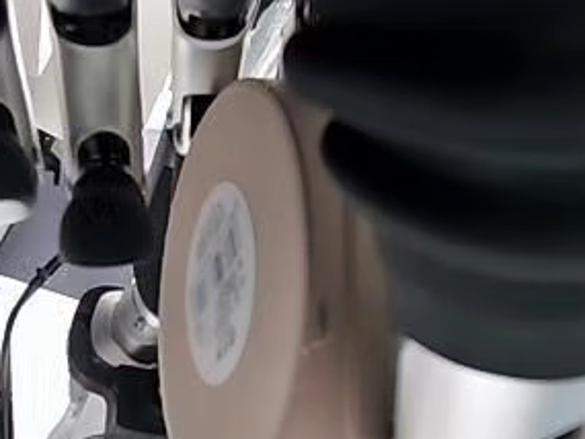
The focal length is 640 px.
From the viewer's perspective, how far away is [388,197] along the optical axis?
0.07m

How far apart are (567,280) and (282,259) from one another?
0.04 meters

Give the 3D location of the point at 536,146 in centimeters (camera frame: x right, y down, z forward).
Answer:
(1.9, -0.6, 5.6)

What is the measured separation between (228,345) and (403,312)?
34mm

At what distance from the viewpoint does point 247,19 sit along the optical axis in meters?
0.13

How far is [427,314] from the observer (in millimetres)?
70

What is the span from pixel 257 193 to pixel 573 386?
4.7 centimetres

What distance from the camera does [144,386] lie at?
0.808 feet

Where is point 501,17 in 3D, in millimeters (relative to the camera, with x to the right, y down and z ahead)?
(16, -16, 56)

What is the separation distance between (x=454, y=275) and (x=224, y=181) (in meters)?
0.05

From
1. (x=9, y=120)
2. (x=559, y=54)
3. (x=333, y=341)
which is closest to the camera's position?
(x=559, y=54)

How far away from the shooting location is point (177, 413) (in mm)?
115

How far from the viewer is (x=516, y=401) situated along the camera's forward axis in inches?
2.79

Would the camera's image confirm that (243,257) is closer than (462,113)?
No

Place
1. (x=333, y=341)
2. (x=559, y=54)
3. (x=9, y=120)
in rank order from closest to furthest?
(x=559, y=54)
(x=333, y=341)
(x=9, y=120)

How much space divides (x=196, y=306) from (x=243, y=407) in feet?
0.08

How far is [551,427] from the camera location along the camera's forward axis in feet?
0.24

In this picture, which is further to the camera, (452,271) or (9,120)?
(9,120)

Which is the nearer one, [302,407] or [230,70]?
[302,407]

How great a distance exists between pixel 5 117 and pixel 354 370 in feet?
0.26

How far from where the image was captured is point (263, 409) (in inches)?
3.52

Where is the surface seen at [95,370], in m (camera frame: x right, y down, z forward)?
(-0.084, 0.065, 0.261)

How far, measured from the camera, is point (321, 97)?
0.220 feet
